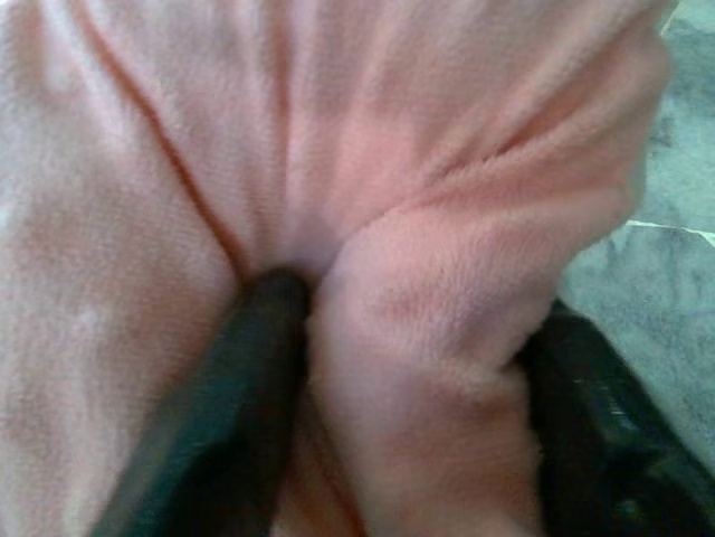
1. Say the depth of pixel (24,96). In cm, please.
7.6
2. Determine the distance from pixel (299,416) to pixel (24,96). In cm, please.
7.2
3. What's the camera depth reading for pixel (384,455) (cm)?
6.9
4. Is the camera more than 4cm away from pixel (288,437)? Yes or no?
yes
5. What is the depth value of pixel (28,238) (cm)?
7.0
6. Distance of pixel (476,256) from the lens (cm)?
6.6
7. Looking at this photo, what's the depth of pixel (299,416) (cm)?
7.8
